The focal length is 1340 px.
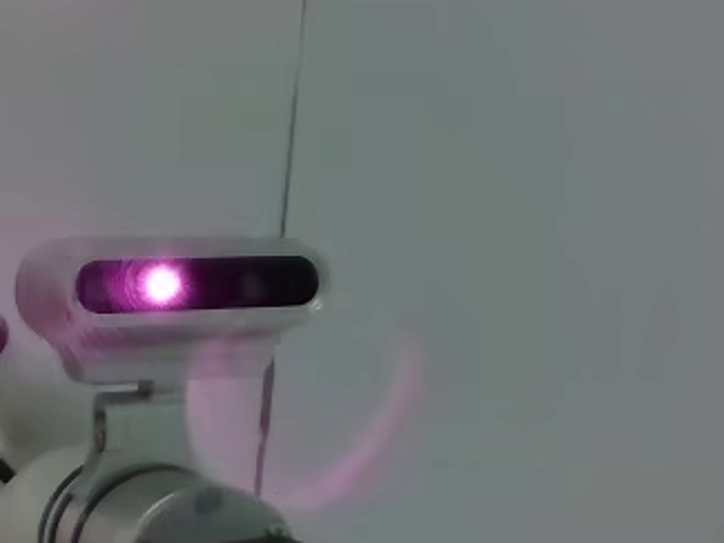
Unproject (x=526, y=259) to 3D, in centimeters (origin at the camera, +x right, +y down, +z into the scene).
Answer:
(9.6, -0.7, 79.2)

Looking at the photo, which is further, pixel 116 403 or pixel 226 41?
pixel 226 41

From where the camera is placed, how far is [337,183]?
76.9 centimetres

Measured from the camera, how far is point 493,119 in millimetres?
781

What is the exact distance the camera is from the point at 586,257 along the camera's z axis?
798 millimetres

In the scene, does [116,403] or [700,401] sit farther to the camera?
[700,401]

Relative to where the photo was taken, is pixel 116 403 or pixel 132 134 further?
pixel 132 134

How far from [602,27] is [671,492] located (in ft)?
0.915

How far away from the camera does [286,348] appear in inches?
30.36

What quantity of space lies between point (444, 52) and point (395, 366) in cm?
18.1

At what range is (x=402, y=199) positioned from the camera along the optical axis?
2.547 feet

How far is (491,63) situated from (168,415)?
38.4 centimetres

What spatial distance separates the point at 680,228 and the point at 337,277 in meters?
0.205

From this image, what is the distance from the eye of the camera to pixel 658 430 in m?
0.816

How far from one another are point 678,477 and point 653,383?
0.060 metres

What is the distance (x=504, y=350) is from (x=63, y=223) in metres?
0.265

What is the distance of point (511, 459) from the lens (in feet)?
2.633

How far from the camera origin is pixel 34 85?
737 mm

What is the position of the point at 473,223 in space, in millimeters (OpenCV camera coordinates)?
(64, -27, 785)

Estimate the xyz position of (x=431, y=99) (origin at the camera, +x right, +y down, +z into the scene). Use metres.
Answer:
(0.039, -0.097, 0.773)

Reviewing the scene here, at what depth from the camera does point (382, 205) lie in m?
0.775
